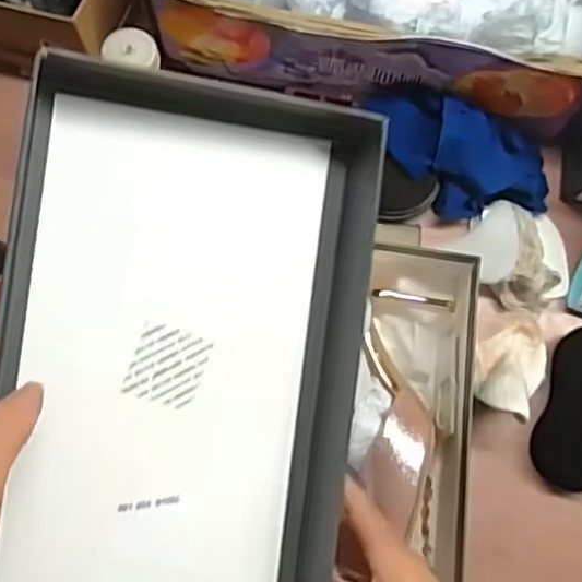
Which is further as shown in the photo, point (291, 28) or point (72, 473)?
point (291, 28)

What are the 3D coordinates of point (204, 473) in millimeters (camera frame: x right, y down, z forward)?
(-48, 98, 408)

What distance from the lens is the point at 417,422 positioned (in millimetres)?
549

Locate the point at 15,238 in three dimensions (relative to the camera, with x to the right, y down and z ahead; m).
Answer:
(-0.137, -0.027, 0.353)

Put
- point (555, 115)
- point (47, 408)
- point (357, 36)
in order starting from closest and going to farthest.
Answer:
point (47, 408) → point (357, 36) → point (555, 115)

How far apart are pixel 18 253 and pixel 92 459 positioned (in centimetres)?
11.3

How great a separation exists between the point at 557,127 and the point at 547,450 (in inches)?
11.01

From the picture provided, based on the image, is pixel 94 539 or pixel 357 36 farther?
pixel 357 36

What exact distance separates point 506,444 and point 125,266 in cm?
38.4

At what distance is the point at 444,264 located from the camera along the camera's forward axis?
62.7 cm

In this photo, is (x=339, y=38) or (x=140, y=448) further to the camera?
(x=339, y=38)

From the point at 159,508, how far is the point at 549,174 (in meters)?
0.48

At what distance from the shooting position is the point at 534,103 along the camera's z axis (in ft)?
2.00

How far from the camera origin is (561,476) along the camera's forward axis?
60.3 centimetres

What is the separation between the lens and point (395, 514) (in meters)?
0.53

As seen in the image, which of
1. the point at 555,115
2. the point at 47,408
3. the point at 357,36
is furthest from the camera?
the point at 555,115

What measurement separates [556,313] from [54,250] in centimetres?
45.6

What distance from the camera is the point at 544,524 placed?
601 millimetres

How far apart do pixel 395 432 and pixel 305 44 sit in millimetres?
318

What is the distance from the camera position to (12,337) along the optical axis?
1.177ft

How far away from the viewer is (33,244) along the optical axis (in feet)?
1.18

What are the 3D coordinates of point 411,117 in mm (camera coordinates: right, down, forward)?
(109, -157, 635)

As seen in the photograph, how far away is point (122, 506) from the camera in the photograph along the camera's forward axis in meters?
0.39
